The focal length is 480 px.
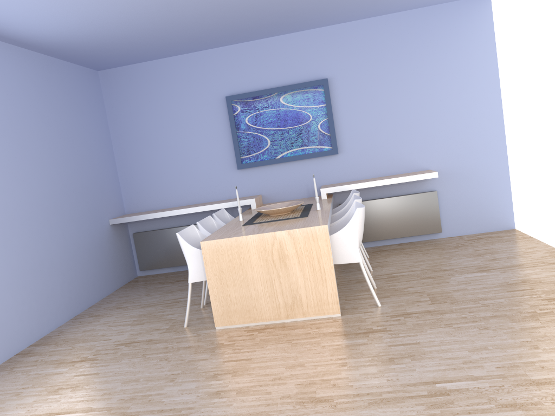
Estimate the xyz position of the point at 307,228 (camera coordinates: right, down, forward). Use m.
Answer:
(0.23, 0.16, 3.63)

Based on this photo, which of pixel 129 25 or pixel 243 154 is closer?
pixel 129 25

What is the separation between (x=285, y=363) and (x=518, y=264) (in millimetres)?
2514

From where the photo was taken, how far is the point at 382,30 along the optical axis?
220 inches

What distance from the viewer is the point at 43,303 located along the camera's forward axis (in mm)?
4428

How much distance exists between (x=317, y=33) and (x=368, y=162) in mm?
1642

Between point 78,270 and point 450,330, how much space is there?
376 cm

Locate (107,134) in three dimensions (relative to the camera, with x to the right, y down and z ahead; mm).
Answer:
(-2162, -941, 6116)

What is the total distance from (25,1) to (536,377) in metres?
4.12

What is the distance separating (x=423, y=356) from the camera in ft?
9.23

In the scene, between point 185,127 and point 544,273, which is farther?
point 185,127

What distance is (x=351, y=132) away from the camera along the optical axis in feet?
19.0

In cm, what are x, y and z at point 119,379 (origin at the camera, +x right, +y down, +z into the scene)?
(-104, 113, 317)

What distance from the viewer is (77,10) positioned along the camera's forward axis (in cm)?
389

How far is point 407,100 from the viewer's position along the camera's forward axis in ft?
18.6

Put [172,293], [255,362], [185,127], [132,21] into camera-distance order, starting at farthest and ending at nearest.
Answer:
[185,127] > [172,293] > [132,21] > [255,362]

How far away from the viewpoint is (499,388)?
2.35 m

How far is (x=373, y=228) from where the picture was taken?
5.82m

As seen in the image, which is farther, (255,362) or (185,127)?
(185,127)

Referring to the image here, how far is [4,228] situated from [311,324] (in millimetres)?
2702

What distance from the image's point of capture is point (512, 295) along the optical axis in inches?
140

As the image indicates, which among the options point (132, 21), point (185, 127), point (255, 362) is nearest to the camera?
point (255, 362)

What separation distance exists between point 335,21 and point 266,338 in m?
3.77
